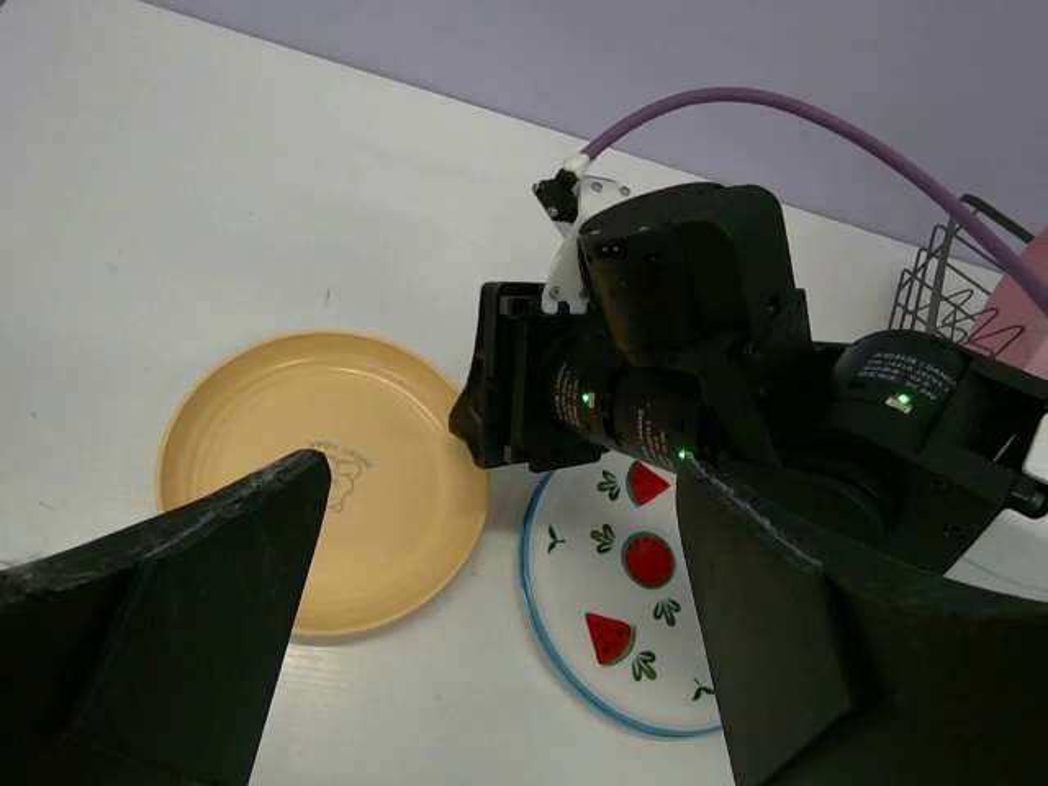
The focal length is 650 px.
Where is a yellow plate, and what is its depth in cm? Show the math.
Position in the image: (339, 393)
Endpoints: (220, 366), (449, 579)
Apparent size = √((449 - 220)² + (579 - 366)²) = 313 px
Real size ≈ 20.0 cm
Distance from the camera = focal length × real size / apparent size = 650 × 20.0 / 313 = 41.5 cm
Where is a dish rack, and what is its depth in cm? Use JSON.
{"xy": [934, 311], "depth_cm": 59.9}
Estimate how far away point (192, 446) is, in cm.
38.9
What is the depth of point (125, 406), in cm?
39.6
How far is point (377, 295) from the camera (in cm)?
49.3
